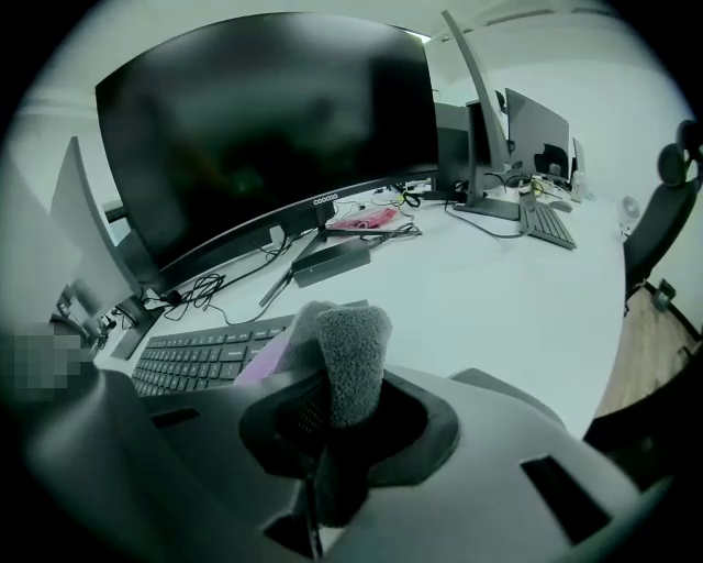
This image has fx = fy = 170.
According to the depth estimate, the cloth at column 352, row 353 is 7.8cm from the camera.
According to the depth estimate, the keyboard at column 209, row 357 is 14.5cm from the camera.
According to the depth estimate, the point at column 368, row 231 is 35.1cm from the camera.
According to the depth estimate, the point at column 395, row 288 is 21.6cm from the camera.
